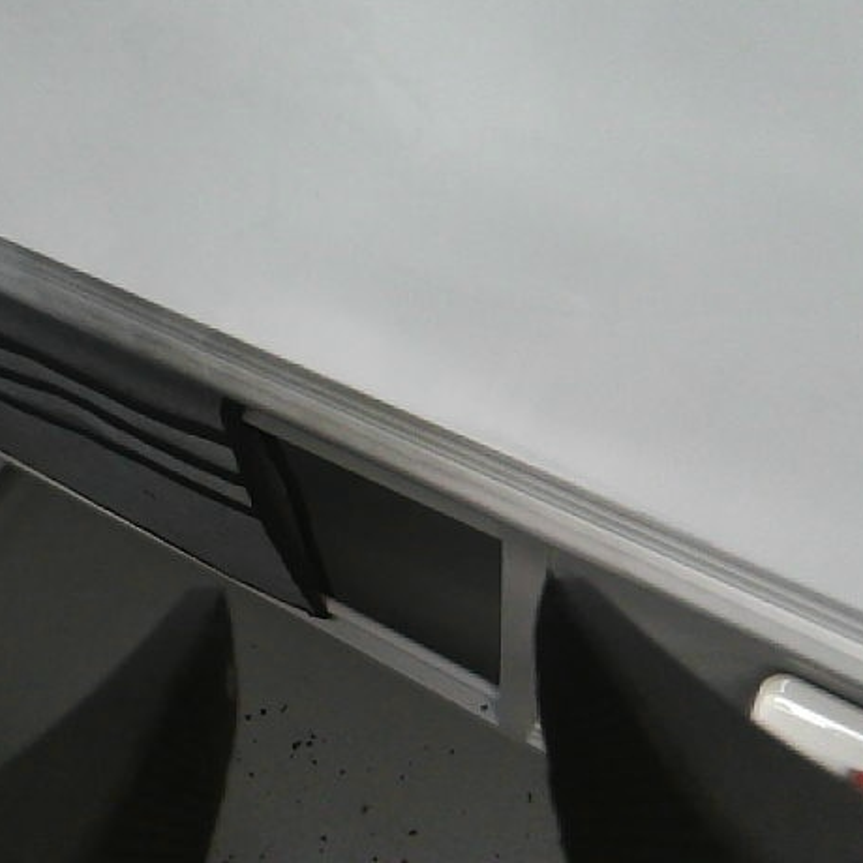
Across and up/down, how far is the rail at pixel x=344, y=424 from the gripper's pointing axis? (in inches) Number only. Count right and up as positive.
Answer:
-0.4, -1.5
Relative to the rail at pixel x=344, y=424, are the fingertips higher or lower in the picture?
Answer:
lower
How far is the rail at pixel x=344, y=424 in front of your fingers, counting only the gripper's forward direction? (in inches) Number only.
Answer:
6.3
